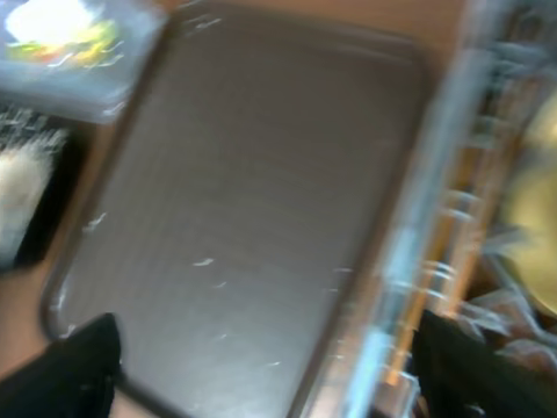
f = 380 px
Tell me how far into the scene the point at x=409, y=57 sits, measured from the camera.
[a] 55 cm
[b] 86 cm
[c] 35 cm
[c]
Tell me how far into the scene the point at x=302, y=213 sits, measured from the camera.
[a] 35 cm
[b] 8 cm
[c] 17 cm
[a]
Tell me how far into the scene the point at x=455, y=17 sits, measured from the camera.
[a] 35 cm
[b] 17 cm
[a]
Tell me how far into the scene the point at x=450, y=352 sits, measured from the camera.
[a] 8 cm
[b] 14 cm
[a]
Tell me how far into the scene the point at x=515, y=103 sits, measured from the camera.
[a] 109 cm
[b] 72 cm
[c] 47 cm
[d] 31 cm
[d]
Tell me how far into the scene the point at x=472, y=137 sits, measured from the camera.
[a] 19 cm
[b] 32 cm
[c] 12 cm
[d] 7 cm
[b]
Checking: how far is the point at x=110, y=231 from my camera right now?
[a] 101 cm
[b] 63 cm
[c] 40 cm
[c]
